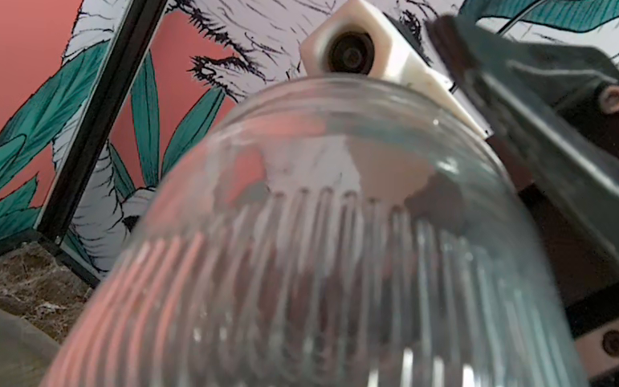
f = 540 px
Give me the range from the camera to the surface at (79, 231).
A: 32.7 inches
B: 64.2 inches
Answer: A
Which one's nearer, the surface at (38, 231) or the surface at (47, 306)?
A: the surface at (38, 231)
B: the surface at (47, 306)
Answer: B
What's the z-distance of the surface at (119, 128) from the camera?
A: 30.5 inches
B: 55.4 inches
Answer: A
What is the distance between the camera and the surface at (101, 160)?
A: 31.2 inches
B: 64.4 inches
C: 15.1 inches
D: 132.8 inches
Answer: A
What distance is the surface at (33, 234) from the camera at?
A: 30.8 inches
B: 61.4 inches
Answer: A
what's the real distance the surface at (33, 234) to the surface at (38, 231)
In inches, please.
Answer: 0.5 inches
